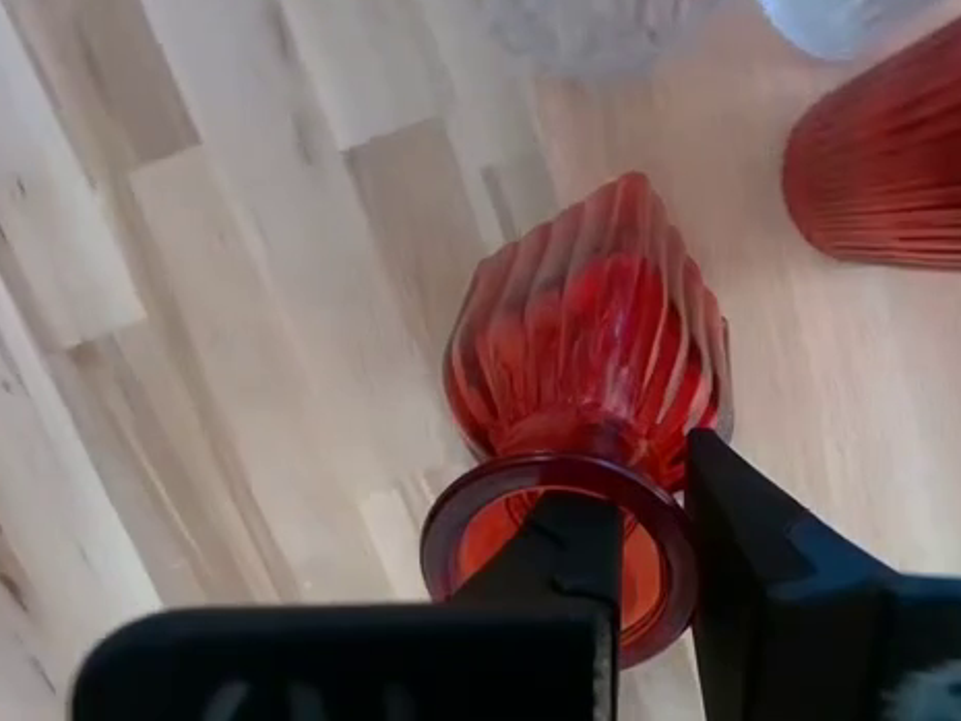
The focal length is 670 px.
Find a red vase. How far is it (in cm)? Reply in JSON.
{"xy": [583, 358], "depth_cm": 10.6}
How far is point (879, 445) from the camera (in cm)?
20.4
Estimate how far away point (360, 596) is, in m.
0.260
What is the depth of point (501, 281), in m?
0.128
